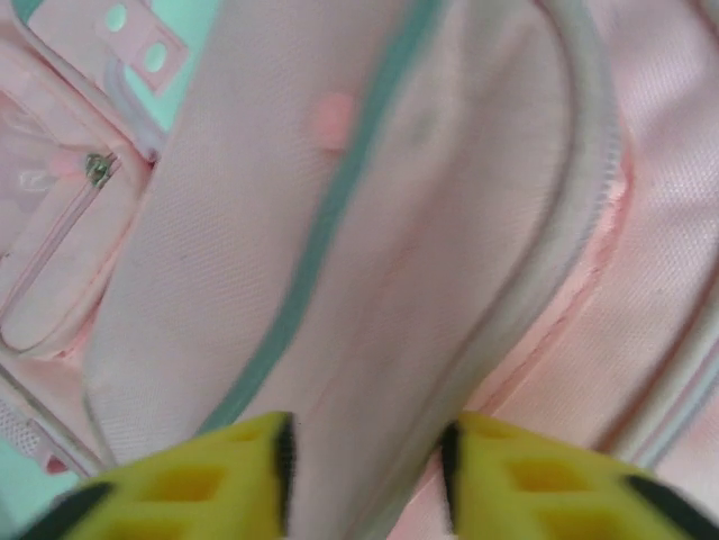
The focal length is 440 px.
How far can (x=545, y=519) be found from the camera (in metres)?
0.057

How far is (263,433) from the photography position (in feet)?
0.262

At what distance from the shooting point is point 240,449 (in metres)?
0.074

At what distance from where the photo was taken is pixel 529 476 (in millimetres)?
71

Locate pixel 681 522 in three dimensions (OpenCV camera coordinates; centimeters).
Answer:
(3.9, 3.1, 5.3)

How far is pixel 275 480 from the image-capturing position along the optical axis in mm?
79

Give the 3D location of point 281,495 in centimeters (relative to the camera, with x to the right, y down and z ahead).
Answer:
(-1.5, 4.3, 8.3)

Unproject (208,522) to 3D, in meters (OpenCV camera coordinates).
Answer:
(-0.019, 0.032, 0.055)

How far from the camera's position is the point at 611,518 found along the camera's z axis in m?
0.057

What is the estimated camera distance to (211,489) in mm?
69

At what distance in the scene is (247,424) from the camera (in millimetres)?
84

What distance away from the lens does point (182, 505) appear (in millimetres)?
59

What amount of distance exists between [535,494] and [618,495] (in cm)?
1.1
